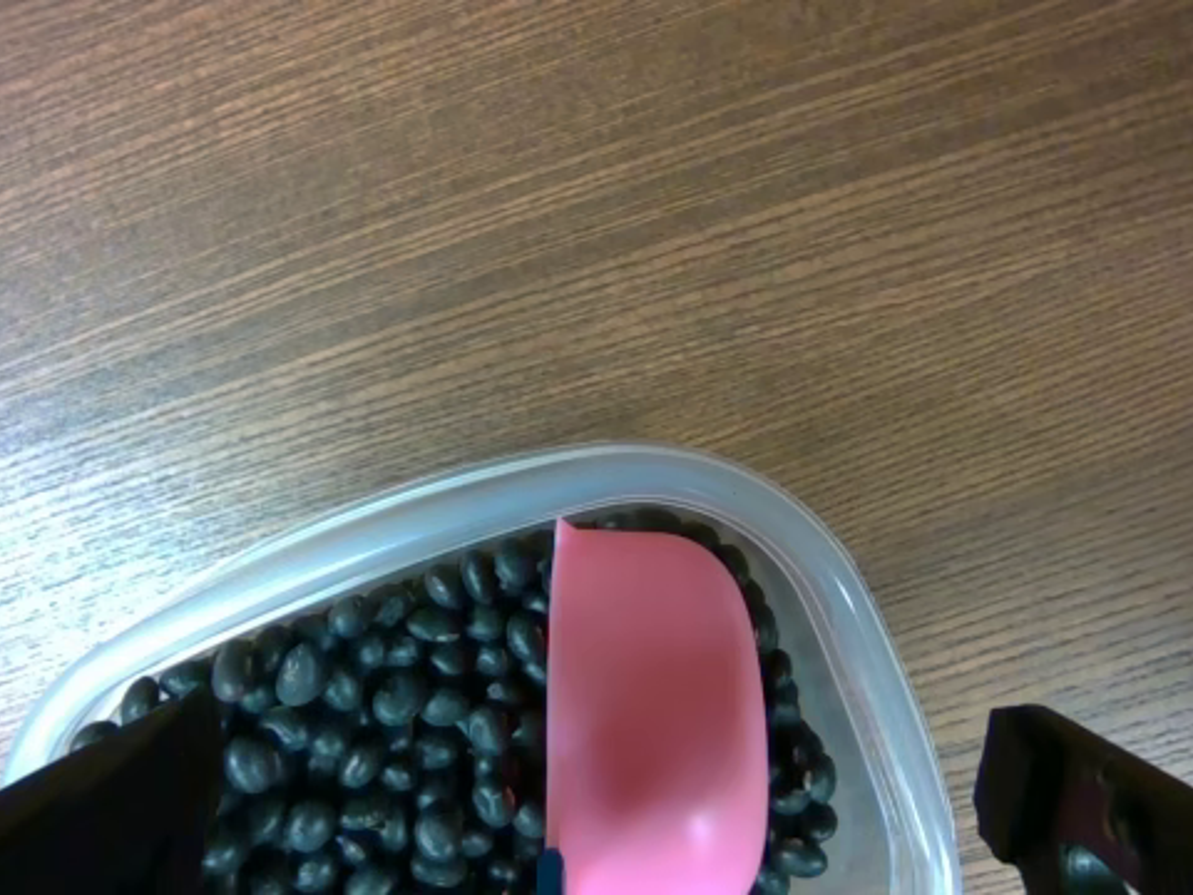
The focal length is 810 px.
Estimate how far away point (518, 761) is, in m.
0.156
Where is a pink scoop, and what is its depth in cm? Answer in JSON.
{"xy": [657, 796], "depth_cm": 12.7}
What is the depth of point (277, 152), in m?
0.213
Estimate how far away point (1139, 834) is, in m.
0.070
